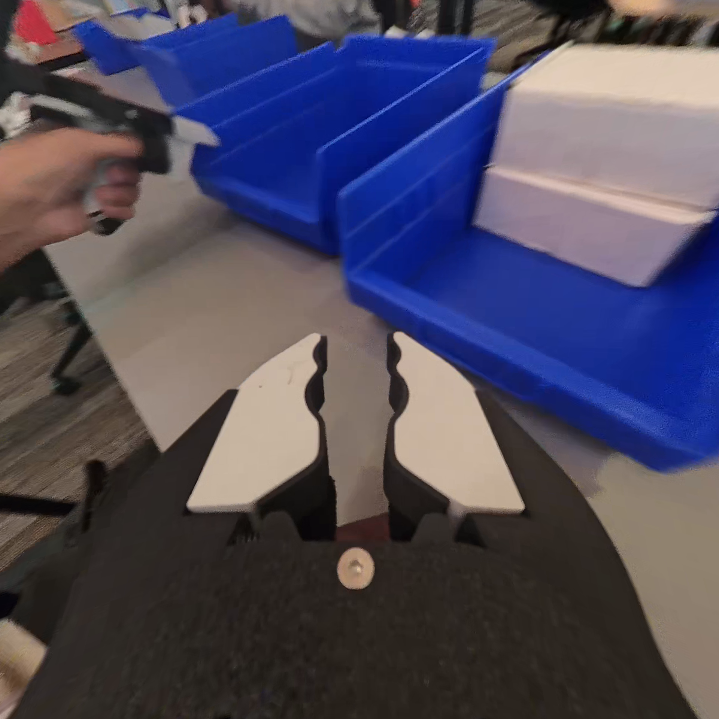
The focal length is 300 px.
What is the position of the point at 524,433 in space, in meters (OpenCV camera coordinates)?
(0.043, 0.019, 0.079)

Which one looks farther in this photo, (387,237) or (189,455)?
(387,237)

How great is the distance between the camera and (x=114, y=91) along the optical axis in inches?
33.15

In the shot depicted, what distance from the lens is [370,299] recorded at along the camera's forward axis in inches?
8.28

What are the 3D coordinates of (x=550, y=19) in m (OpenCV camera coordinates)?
(2.000, -3.560, 3.156)

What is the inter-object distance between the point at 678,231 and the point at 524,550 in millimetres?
263

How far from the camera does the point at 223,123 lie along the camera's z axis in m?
0.334

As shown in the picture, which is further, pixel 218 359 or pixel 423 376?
pixel 218 359

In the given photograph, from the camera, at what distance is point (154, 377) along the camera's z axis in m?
0.245

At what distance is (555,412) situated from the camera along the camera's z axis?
163 mm

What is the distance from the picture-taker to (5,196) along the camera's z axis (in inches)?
9.02

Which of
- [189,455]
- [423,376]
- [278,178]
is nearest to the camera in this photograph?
[189,455]

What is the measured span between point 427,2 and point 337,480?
5466 millimetres

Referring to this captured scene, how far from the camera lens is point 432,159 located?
222 millimetres

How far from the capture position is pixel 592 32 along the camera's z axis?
2081 mm

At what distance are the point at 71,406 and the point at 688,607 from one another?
150.1cm

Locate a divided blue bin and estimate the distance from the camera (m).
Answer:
(303, 136), 0.414 m

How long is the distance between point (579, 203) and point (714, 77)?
0.090 m
